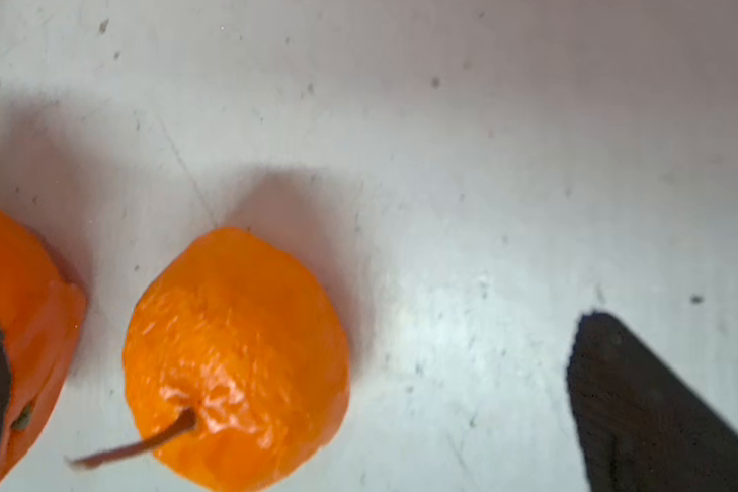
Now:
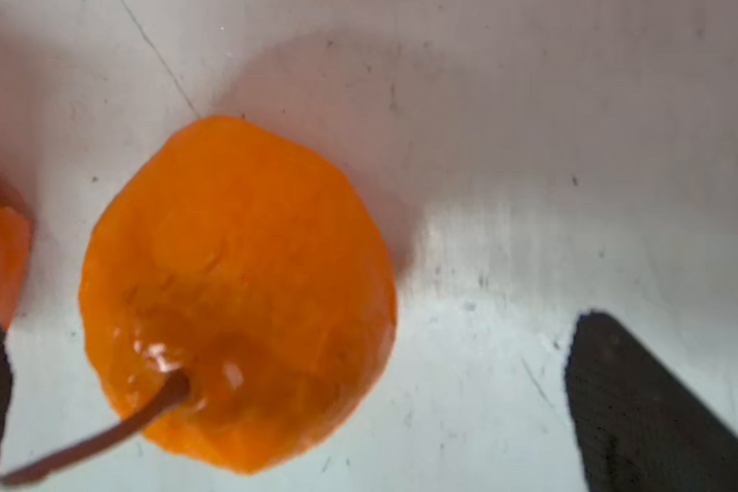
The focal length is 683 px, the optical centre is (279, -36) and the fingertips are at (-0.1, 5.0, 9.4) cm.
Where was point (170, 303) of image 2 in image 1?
[186, 363]
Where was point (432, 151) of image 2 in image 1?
[383, 265]
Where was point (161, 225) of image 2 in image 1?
[183, 305]
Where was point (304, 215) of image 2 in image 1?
[285, 305]
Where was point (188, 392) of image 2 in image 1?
[194, 425]
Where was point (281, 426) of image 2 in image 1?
[260, 460]
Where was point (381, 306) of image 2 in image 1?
[335, 378]
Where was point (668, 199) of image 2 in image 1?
[549, 314]
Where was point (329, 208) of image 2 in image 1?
[303, 301]
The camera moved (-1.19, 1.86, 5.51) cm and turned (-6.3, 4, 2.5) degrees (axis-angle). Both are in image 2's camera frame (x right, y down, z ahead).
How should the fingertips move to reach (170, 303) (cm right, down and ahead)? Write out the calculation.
Match in image 1: (186, 363)
Lens distortion: small, but non-square pixels can throw off triangulation
Depth ≈ 11.0 cm
Right of the camera ≈ -1.7 cm
Down from the camera ≈ 5.1 cm
From the fingertips = (right, down, depth) − fingertips = (-1.7, 5.1, 11.0) − (-0.1, 5.0, 9.4) = (-1.6, 0.1, 1.6) cm
Between the fingers? maybe
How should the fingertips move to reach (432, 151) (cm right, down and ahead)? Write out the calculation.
Match in image 1: (383, 265)
Lens distortion: small
With the camera's turn undone = (383, 265) rotated by (6.3, -4, -2.5) degrees = (342, 174)
Shift in x = 342 − 432 = -90 px
Pixels from centre = 342 − 279 = 63 px
Depth = (focal length × move right − pixels from centre × move ahead) / shift = (683 × (-1.19) − 63 × 5.51) / (-90) = (-812.77 − 347.13) / (-90) = -1159.9 / (-90) = 12.9 cm
Right of the camera ≈ 2.9 cm
Down from the camera ≈ 3.3 cm
From the fingertips = (right, down, depth) − fingertips = (2.9, 3.3, 12.9) − (-0.1, 5.0, 9.4) = (3.0, -1.7, 3.5) cm
Between the fingers? no
